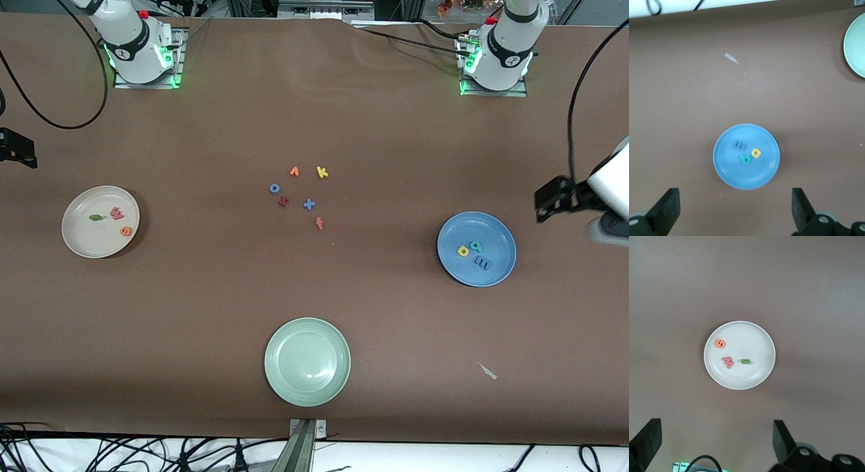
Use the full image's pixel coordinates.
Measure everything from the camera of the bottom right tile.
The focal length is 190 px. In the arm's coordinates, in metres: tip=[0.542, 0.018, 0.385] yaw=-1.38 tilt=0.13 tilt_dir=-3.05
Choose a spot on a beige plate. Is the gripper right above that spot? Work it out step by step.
Beige plate: pixel (755, 341)
Where the gripper would land: (727, 342)
Error right in the image ~ 0.076 m
Error up in the image ~ 0.001 m
Image right, in the arm's axes = (cos(yaw), sin(yaw)) = (cos(-1.38), sin(-1.38)) = (0.190, -0.982)
Image up, in the arm's axes = (-sin(yaw), cos(yaw)) = (0.982, 0.190)
Move = error right * image right + error up * image up = 0.076 * (0.190, -0.982) + 0.001 * (0.982, 0.190) = (0.015, -0.074) m
Target = tip + move = (0.542, 0.018) + (0.015, -0.074) = (0.557, -0.056) m
Distance to move = sqrt(0.015**2 + (-0.074)**2) = 0.076 m
Lined up (within 0.02 m)? 0.076 >= 0.02, so no
